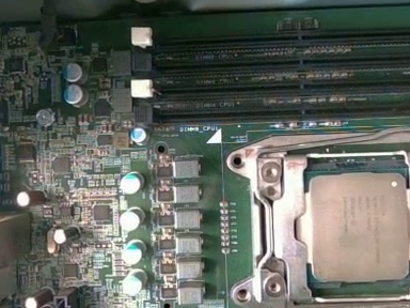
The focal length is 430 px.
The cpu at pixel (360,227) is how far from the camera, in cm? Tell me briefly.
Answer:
Depth: 16.8 cm.
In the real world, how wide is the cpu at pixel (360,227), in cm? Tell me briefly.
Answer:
About 4.4 cm, judging by the image.
